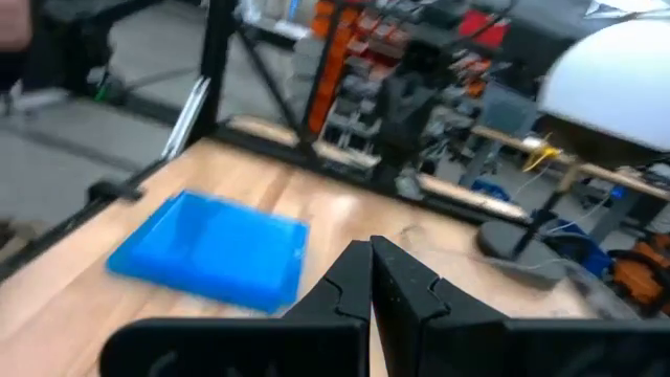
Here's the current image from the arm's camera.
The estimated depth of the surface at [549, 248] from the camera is 0.606m.
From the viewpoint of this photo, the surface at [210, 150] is 0.608m away.
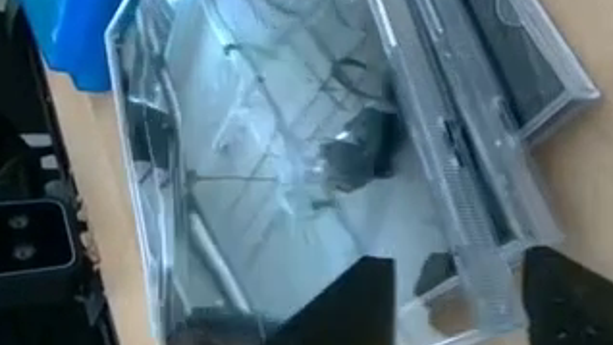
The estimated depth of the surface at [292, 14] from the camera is 0.167m.
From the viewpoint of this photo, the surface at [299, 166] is 0.167m away.
